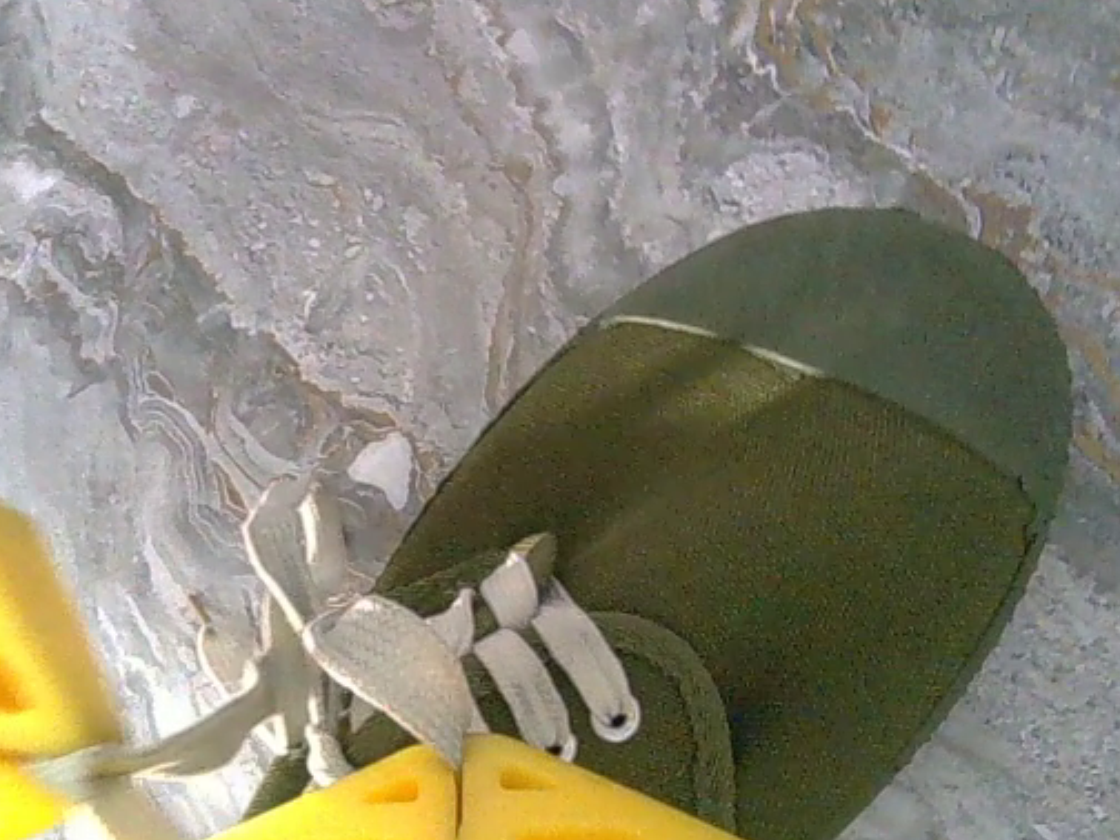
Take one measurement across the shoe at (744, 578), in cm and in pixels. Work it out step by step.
True size ≈ 9.6 cm
Endpoints: (526, 390), (926, 735)
Size in pixels = √((926 − 526)² + (735 − 390)²) = 528 px
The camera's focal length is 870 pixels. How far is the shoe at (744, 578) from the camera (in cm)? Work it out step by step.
Depth = focal length × true size / size in pixels = 870 × 9.6 / 528 = 15.8 cm
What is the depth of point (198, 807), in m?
0.230
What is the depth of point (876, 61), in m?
0.208
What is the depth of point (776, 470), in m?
0.151
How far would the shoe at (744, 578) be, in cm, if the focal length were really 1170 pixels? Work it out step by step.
Depth = focal length × true size / size in pixels = 1170 × 9.6 / 528 = 21.3 cm
